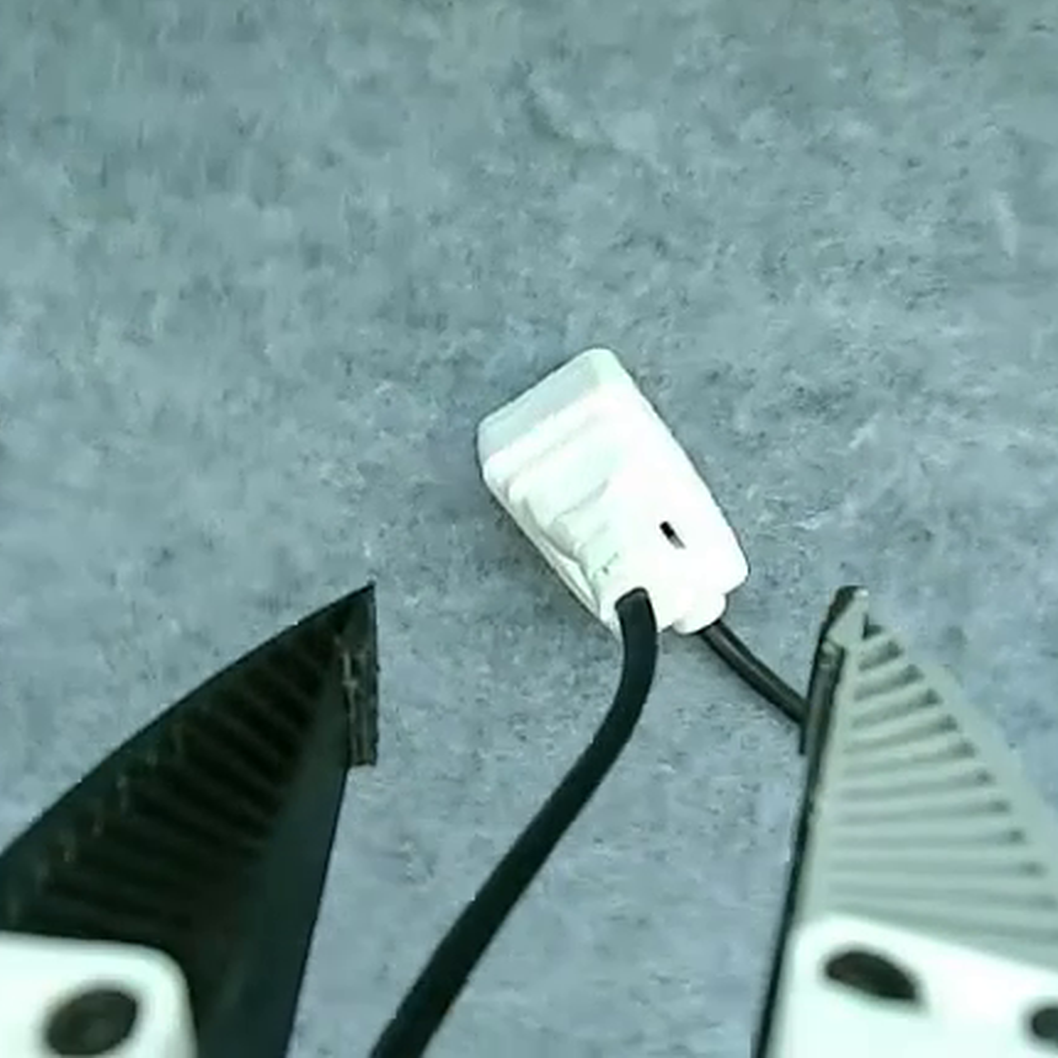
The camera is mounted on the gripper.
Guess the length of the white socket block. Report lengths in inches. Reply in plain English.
Roughly 2.1 inches at its longest.
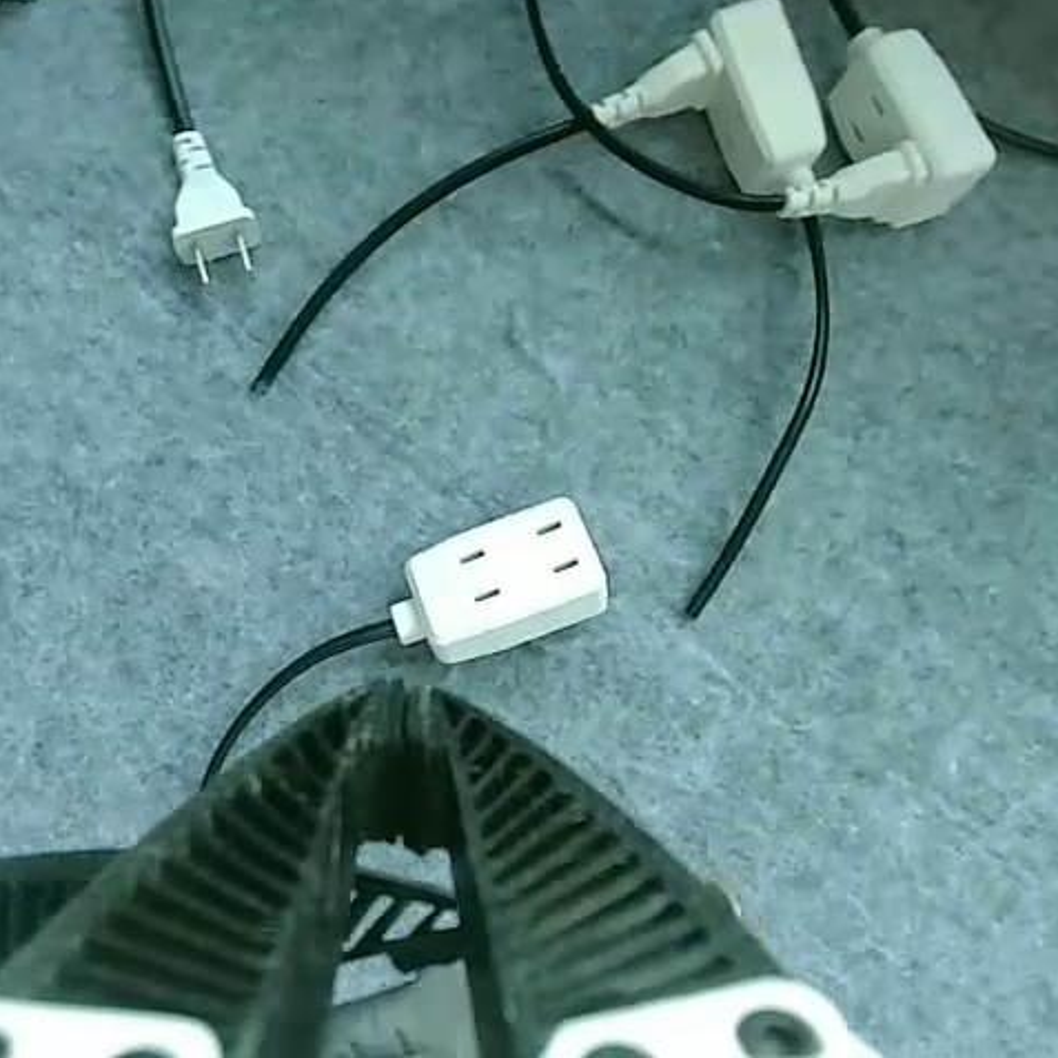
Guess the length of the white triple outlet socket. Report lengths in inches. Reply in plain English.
Roughly 2.2 inches at its longest.
